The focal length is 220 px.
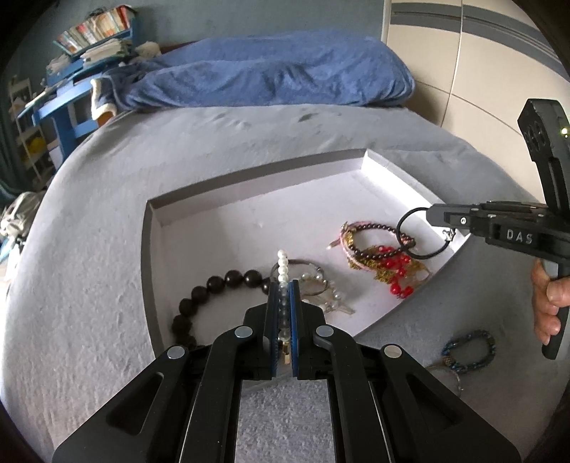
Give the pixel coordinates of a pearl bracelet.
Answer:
[282, 265]

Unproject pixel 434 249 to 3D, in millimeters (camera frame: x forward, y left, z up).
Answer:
(200, -163, -15)

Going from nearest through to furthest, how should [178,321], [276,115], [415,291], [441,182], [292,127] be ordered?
1. [178,321]
2. [415,291]
3. [441,182]
4. [292,127]
5. [276,115]

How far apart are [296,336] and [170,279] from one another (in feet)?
0.45

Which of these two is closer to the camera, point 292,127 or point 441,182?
point 441,182

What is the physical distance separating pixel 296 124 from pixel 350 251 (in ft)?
1.23

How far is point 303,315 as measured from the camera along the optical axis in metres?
0.09

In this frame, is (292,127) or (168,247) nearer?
(168,247)

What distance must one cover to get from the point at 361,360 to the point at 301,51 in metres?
1.08

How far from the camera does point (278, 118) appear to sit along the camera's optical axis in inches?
19.45

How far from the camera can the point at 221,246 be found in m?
0.20

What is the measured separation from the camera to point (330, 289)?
16.2 centimetres

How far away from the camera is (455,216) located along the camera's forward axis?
139 mm

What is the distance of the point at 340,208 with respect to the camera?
240 millimetres

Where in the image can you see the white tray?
(257,185)

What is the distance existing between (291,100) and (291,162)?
644 mm

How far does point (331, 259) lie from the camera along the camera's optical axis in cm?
19.1

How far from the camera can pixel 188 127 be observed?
1.496 ft

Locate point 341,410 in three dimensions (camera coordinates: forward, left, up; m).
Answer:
(0.043, -0.015, -0.047)
